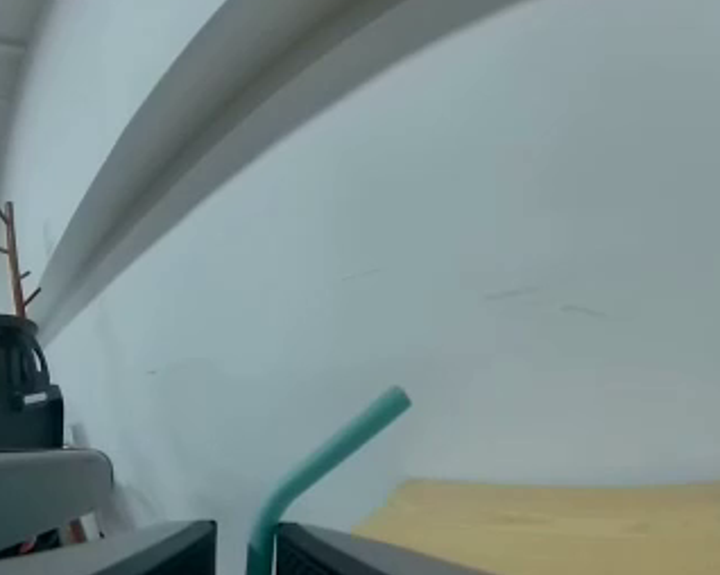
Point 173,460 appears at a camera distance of 76.1 centimeters.
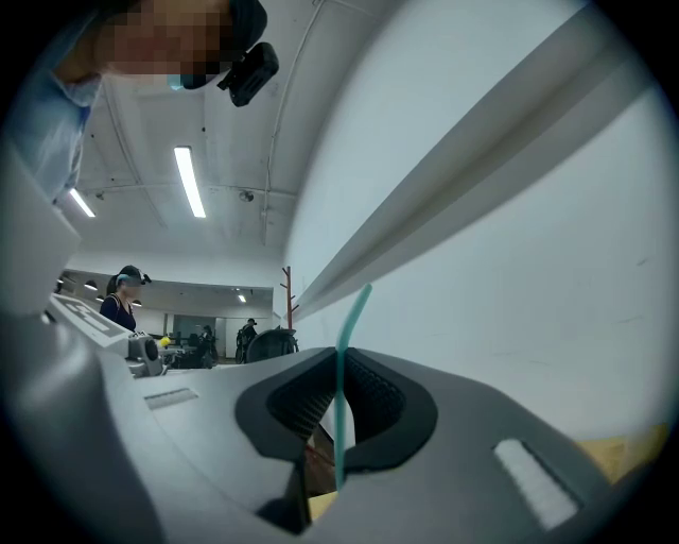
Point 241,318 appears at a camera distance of 532.3 centimeters.
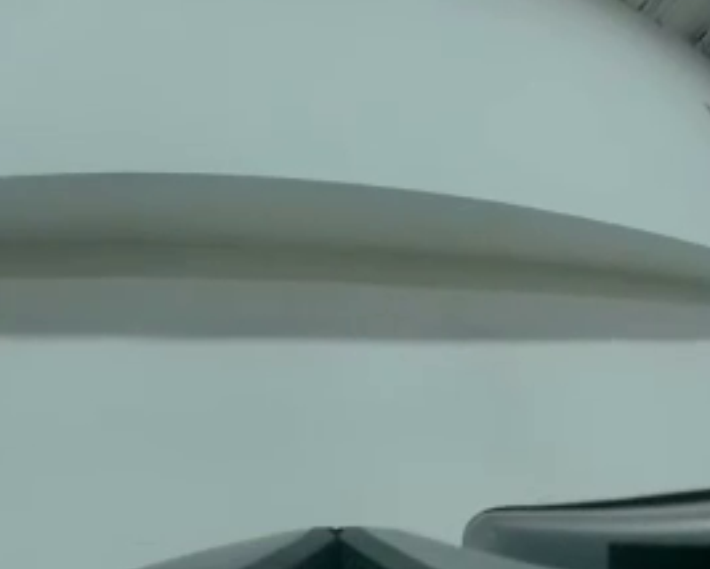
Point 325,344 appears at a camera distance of 54.9 centimeters.
